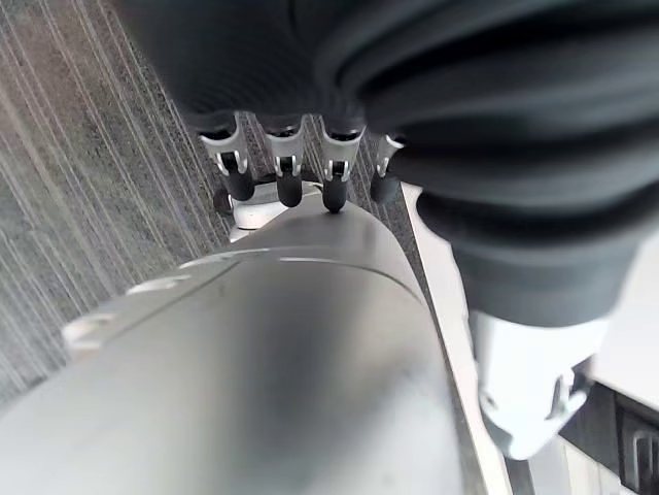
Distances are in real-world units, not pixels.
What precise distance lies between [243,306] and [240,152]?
3.44 inches

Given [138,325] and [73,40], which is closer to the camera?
[138,325]

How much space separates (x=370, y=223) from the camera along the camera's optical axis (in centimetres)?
15.8

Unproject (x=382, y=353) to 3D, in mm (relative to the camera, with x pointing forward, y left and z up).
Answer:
(76, -10, -21)

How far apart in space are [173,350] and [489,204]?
7.2 centimetres

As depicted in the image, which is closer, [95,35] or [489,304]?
[489,304]

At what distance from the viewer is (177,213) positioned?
573mm

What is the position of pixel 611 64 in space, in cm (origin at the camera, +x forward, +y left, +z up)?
(3.9, -3.3, 2.4)

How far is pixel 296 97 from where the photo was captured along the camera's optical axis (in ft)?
0.254

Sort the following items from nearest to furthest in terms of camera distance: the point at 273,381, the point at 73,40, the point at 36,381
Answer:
1. the point at 273,381
2. the point at 73,40
3. the point at 36,381

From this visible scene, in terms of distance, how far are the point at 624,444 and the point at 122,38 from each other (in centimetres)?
88.4

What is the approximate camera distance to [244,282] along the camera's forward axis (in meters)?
0.093

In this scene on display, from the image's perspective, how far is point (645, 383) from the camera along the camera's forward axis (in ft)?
1.057

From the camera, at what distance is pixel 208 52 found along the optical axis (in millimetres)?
67

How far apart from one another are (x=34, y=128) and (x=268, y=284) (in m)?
0.651

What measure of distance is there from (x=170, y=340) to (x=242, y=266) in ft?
0.106

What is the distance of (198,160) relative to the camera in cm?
56.4

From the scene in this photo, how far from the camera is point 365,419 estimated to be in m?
0.063

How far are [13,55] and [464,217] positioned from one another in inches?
28.71

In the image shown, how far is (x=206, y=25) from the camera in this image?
6.0cm

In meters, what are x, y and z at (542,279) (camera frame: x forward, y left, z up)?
(0.065, -0.041, -0.003)

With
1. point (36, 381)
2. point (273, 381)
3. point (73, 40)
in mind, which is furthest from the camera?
point (36, 381)
